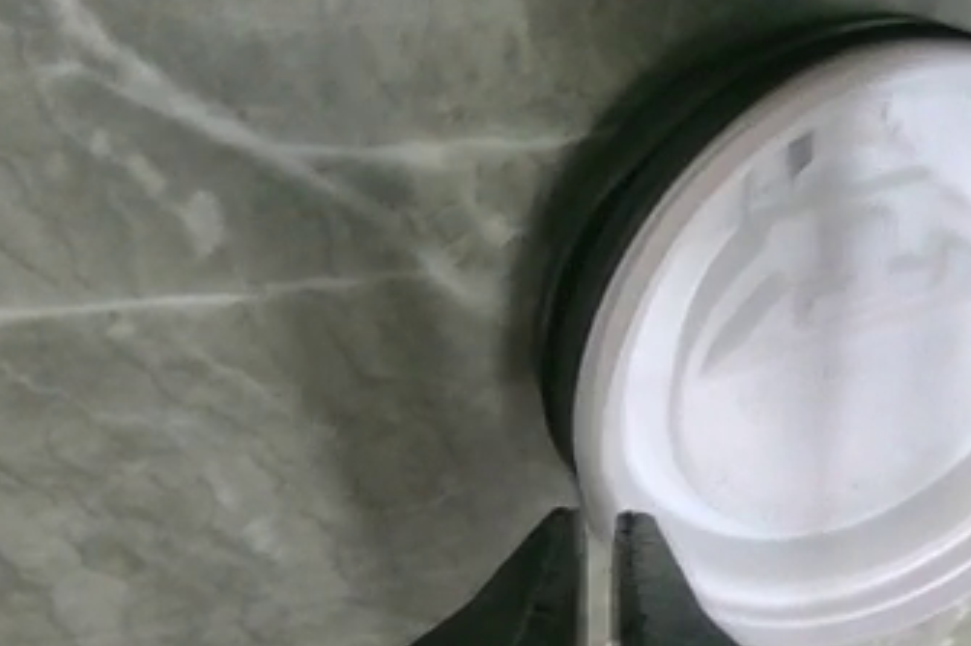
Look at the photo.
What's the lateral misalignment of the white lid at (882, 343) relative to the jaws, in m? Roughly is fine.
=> Right by 0.05 meters.
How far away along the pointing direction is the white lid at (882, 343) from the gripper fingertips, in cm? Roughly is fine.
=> 5 centimeters.
